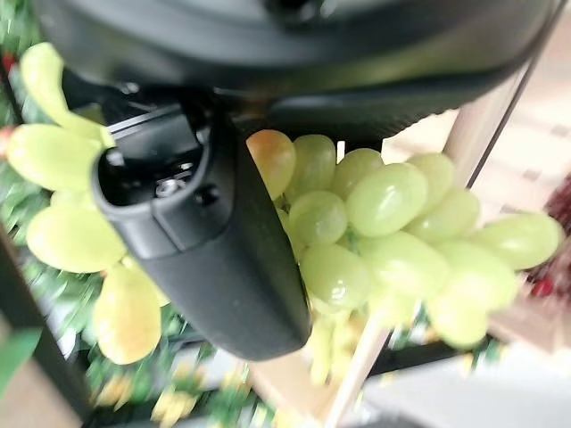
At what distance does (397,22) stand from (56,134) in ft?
0.321

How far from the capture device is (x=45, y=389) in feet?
0.750

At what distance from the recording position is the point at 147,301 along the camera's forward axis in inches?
3.59

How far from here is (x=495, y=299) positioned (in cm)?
9.5

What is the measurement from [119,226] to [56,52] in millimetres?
30

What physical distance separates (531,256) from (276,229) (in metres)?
0.090

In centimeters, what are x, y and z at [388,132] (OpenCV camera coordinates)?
(3.3, -2.9, 8.7)

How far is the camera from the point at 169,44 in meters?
0.042

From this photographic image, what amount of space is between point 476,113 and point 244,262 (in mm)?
129

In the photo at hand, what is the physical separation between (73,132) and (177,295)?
63 millimetres

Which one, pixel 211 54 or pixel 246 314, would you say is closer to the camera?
pixel 211 54

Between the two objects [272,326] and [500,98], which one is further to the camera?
[500,98]

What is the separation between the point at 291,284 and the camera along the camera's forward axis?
0.080 metres

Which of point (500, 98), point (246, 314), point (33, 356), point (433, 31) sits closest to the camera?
point (433, 31)

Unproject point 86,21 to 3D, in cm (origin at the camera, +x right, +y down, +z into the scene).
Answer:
(-2.9, -2.9, 3.9)

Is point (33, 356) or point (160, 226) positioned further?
point (33, 356)

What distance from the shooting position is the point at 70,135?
0.084 metres

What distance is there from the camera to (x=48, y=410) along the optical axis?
0.240 meters

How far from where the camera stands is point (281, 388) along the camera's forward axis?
1.186 feet

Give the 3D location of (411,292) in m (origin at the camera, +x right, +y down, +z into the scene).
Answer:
(0.044, 0.025, 0.093)

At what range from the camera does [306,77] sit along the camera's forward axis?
5.0 cm

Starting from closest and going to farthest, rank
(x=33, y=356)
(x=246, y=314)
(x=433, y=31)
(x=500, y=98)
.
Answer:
(x=433, y=31) < (x=246, y=314) < (x=500, y=98) < (x=33, y=356)
